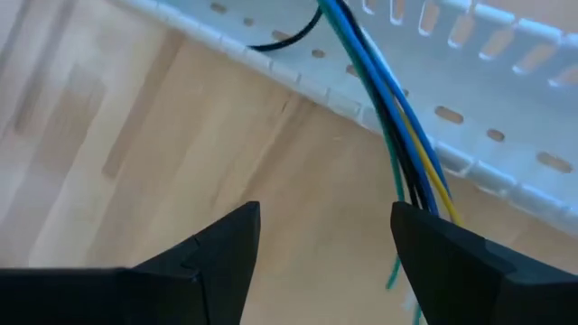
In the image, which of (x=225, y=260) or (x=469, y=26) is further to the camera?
(x=469, y=26)

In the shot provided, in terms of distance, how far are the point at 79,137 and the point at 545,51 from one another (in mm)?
290

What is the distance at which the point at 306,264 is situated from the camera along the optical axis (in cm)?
16.4

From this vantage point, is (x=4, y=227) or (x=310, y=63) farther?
(x=4, y=227)

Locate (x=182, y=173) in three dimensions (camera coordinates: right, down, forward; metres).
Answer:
(-0.070, 0.006, 0.189)

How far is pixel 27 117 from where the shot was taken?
9.20 inches

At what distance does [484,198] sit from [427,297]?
0.287 ft

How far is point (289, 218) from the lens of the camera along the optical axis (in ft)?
0.55

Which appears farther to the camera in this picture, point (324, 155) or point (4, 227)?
point (4, 227)

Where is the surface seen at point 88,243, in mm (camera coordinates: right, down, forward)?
(-148, 57, 212)

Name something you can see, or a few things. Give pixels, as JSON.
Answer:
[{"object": "cables", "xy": [396, 135]}, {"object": "thin black curved strand", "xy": [285, 42]}]

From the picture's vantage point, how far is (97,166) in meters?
0.21

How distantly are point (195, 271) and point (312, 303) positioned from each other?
12.4 centimetres

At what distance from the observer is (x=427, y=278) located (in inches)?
2.94

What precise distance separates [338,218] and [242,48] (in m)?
0.12

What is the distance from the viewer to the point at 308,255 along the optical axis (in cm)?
16.4

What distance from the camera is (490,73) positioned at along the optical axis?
0.14m

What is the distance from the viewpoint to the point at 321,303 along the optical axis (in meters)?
0.16
